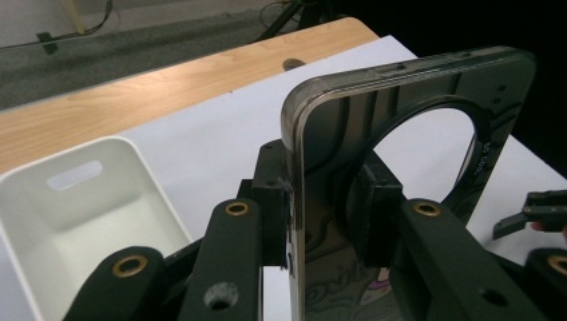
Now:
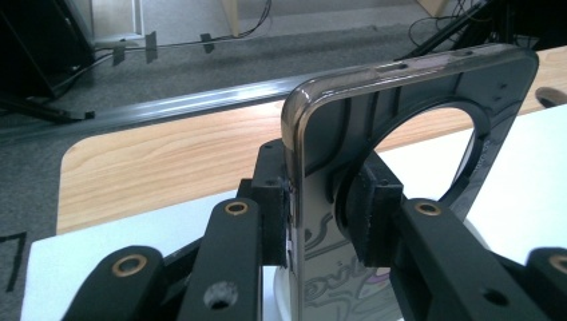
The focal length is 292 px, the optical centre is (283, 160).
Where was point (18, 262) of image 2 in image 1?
out of view
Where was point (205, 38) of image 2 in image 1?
[43, 37]
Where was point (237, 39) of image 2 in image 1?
[84, 36]
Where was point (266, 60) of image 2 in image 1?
[122, 56]
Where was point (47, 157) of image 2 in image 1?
out of view
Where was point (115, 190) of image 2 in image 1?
out of view
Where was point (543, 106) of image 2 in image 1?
[286, 71]
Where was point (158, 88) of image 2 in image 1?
out of view
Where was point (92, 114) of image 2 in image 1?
out of view
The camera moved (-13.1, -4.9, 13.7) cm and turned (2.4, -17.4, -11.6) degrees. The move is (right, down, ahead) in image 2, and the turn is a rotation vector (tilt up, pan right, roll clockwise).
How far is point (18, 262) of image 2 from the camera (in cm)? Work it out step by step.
Match in image 1: out of view, so can't triangulate
Depth by eye: about 82.4 cm
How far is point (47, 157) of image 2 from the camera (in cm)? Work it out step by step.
Match in image 1: out of view, so can't triangulate
Depth by eye: about 101.1 cm
